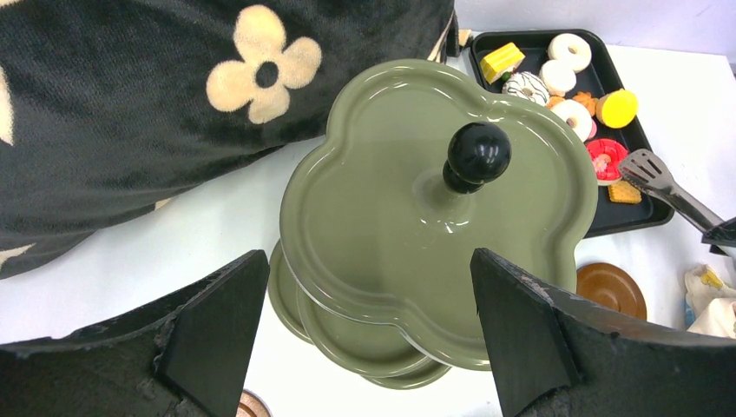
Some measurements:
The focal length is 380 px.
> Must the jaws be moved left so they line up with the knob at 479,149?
No
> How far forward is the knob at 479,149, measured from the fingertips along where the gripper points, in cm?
4.8 cm
